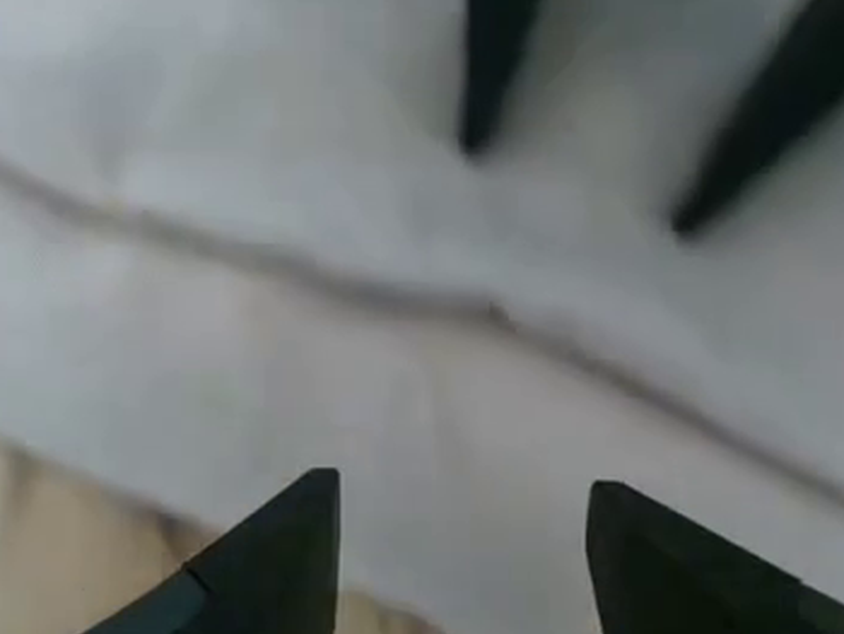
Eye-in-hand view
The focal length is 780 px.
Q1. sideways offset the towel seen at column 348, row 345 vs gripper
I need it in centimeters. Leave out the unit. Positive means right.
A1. -1.9

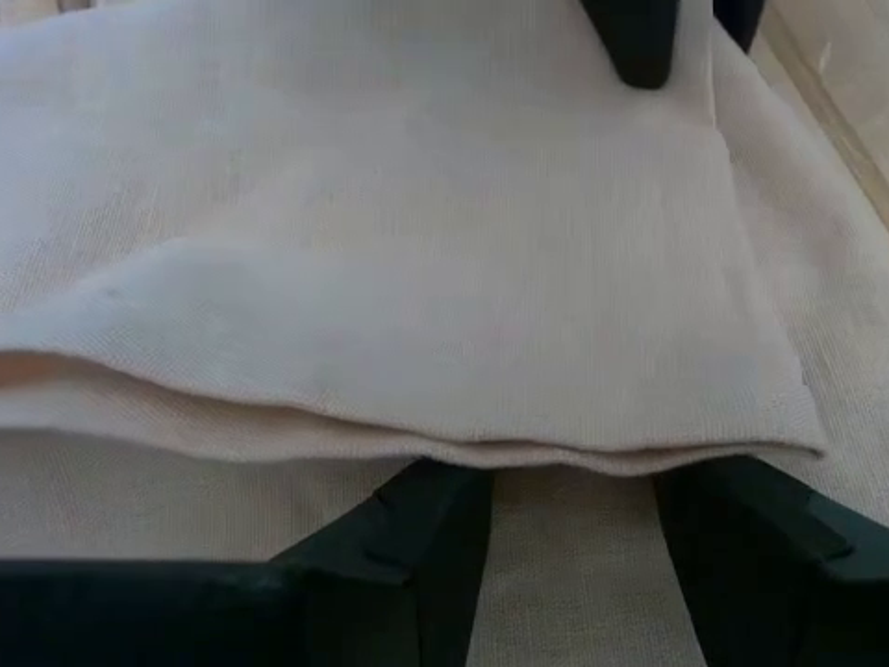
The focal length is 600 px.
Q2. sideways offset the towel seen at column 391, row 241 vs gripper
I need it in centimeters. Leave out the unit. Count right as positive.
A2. -3.6

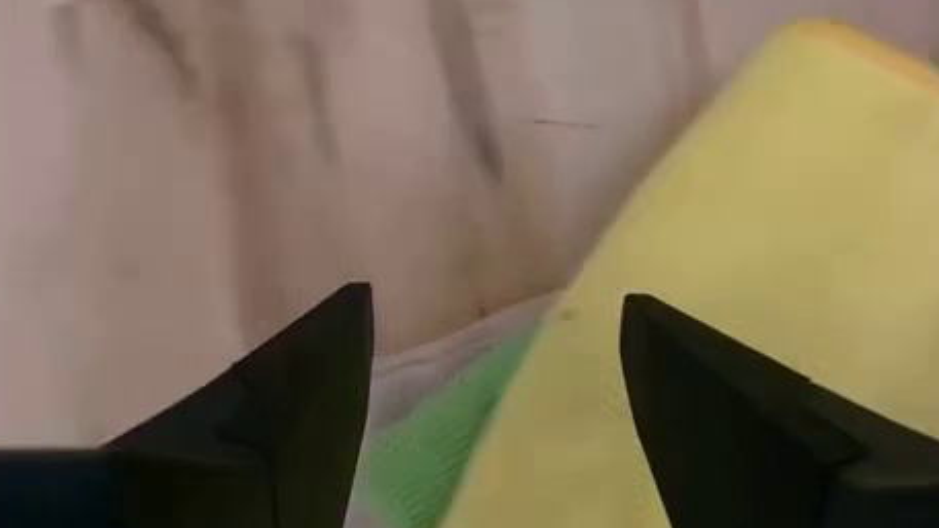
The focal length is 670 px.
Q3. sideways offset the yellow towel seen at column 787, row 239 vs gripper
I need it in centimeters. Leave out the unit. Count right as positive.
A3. +6.1

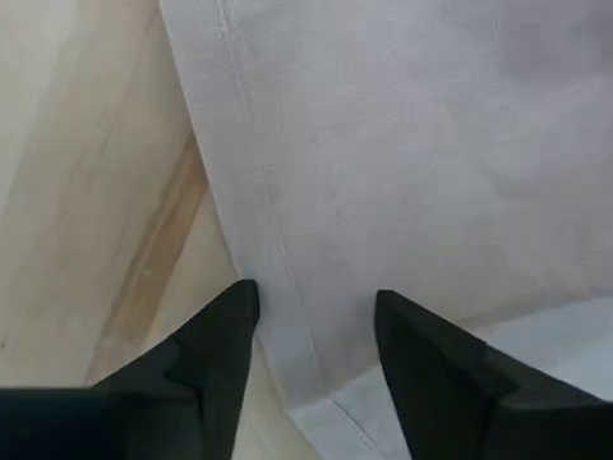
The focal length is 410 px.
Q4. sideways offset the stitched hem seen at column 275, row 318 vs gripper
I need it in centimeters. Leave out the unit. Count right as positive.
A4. -1.1

